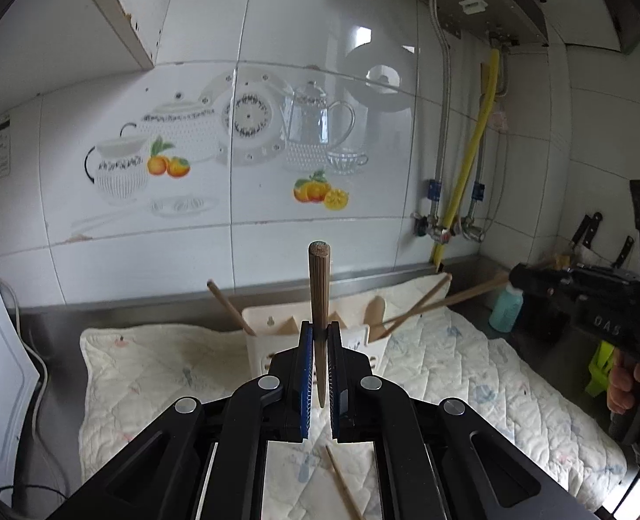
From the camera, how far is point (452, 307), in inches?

25.2 in

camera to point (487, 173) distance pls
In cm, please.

59.1 cm

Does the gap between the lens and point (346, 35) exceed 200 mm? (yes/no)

yes

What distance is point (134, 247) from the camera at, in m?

0.344 m

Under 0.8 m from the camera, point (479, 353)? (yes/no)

yes

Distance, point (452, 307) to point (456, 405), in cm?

65.8 cm

